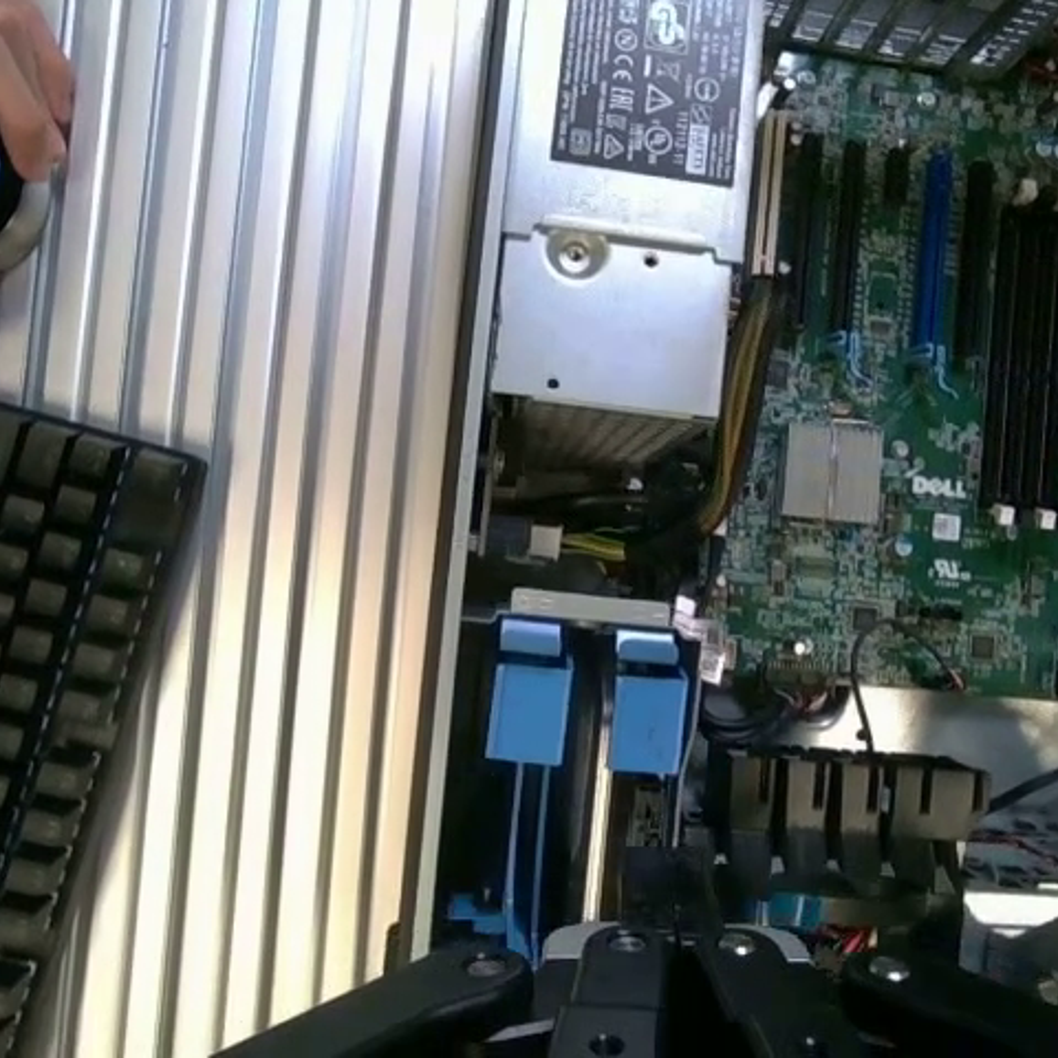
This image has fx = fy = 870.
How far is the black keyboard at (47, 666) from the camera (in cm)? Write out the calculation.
True size ≈ 21.4 cm
Edges: (47, 419), (47, 959)
Apparent size = 959 - 419 = 540 px
Depth = focal length × true size / apparent size = 870 × 21.4 / 540 = 34.5 cm
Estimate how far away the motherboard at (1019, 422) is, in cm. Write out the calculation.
True size ≈ 28.9 cm
Edges: (1001, 695), (1044, 68)
Apparent size = √((1044 - 1001)² + (695 - 68)²) = 628 px
Depth = focal length × true size / apparent size = 870 × 28.9 / 628 = 40.0 cm
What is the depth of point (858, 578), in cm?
38.7
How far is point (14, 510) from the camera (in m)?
0.334
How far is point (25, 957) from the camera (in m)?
0.335
